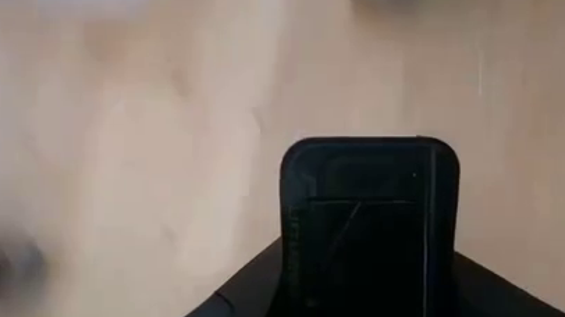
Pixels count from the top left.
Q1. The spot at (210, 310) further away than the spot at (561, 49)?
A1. Nope

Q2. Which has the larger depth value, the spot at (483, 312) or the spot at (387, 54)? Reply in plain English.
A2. In this photo, of the spot at (483, 312) and the spot at (387, 54), the more distant one is the spot at (387, 54).

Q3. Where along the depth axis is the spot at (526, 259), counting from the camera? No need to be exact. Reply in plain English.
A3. The depth of the spot at (526, 259) is 232 mm.

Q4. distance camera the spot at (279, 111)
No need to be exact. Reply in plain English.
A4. The camera sees the spot at (279, 111) at a depth of 264 mm.

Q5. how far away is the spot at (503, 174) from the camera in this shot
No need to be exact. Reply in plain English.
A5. From the viewpoint of this photo, the spot at (503, 174) is 241 mm away.

